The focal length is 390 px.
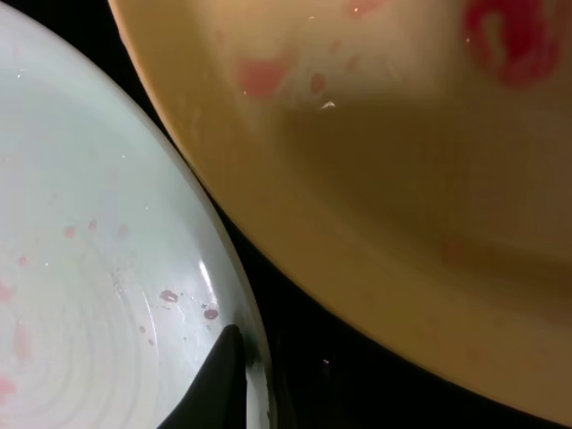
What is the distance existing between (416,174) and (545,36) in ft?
0.094

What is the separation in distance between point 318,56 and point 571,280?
2.49 inches

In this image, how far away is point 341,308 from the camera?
2.98 inches

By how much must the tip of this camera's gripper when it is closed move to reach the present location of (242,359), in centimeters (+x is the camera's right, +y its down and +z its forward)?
(0.1, -0.6, -1.9)

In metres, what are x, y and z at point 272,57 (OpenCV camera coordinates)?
(-0.003, -0.029, 0.072)

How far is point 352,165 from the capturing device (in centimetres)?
7.7

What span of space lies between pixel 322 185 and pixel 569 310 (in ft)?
0.169

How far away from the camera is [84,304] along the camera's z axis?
0.098 meters

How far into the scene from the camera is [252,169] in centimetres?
7.5

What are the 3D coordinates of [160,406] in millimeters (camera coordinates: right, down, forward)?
(-34, 52, 101)

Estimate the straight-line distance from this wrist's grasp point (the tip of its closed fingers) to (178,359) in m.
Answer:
0.018

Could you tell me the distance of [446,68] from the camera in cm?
7.0

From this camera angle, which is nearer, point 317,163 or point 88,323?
point 317,163

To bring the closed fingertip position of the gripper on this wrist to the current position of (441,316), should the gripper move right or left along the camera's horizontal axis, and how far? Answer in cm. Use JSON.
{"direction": "right", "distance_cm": 3.9}

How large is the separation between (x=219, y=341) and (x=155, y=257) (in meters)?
0.025

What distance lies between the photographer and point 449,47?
68 mm

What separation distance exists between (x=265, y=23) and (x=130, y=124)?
0.037 m

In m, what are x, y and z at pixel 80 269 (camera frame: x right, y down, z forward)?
(-0.054, 0.014, 0.096)

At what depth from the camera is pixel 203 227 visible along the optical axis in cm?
8.6

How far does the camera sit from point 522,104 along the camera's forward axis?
0.231ft

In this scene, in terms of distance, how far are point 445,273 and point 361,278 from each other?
1.7cm

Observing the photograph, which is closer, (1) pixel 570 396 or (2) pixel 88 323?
(1) pixel 570 396

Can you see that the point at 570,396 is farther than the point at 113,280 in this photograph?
No

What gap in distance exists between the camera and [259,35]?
0.231 feet
